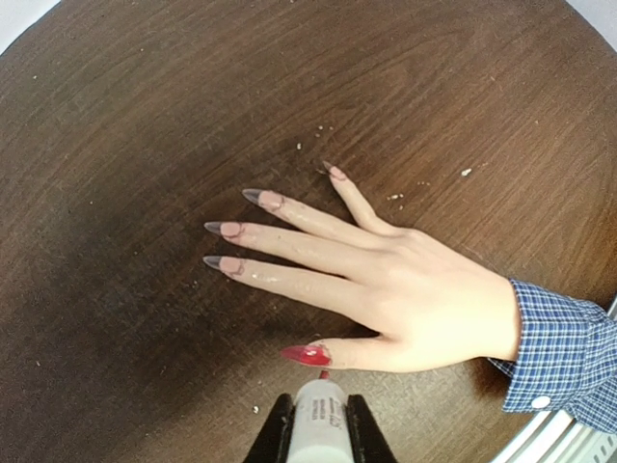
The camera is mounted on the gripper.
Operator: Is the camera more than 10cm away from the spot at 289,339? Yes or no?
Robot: Yes.
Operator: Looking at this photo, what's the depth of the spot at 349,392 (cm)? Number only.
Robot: 19.5
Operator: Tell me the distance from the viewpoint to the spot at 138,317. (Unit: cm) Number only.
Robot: 20.1
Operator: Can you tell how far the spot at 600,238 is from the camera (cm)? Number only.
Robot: 21.6
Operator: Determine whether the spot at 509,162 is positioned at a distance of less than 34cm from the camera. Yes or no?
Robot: Yes.
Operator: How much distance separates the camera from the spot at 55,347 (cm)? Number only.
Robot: 19.4
